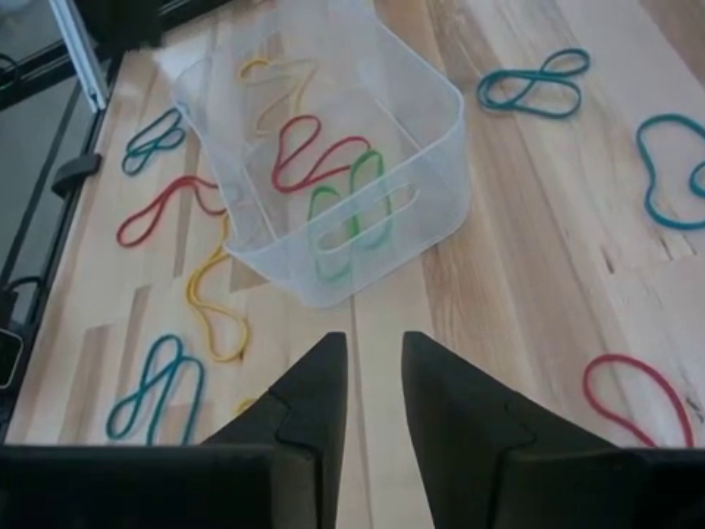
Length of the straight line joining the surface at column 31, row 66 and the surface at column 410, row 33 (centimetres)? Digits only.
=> 54.9
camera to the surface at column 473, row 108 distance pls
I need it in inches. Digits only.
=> 13.2
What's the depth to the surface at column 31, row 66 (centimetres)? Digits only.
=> 63.4
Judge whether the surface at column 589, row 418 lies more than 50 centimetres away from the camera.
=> No.
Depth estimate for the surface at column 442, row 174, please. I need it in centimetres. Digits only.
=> 24.3
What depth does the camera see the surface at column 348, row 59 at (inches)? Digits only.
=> 16.3
